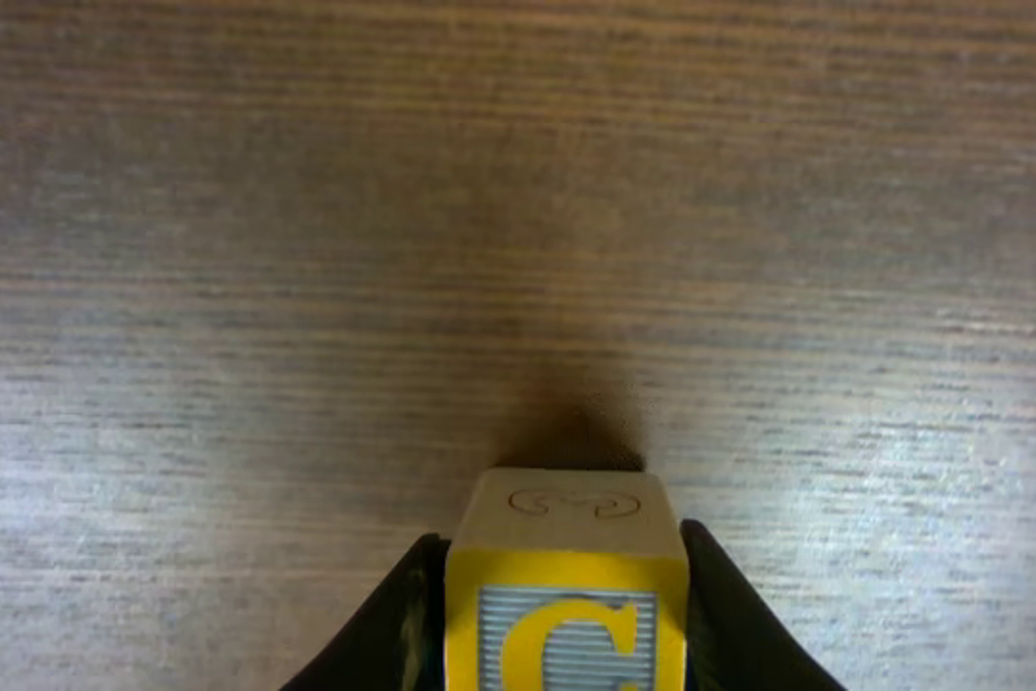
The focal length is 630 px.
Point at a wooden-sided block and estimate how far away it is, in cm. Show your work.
Position in the image: (568, 567)
Opposite edges: (446, 579), (687, 579)
Apparent size = 687 - 446 = 241 px
Real size ≈ 3.0 cm
Depth = focal length × real size / apparent size = 630 × 3.0 / 241 = 7.8 cm
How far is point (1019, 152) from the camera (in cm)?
8.9
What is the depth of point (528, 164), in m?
0.09
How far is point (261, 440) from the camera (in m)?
0.10
